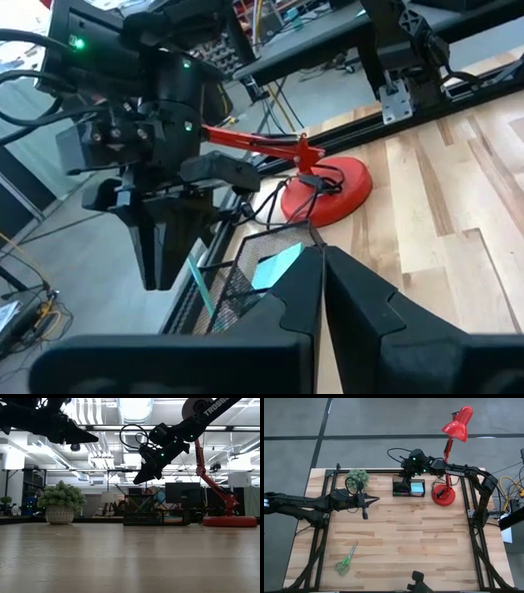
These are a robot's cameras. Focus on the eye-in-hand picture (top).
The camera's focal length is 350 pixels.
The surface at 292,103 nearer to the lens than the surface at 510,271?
no
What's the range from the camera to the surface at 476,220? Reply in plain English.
Its depth is about 37.0 centimeters.
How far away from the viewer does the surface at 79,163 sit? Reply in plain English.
About 26.5 centimeters from the camera.
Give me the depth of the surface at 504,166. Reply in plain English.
I'd estimate 41.0 centimeters.
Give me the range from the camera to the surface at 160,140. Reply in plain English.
Close to 29.8 centimeters.
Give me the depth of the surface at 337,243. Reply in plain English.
45.7 centimeters from the camera.
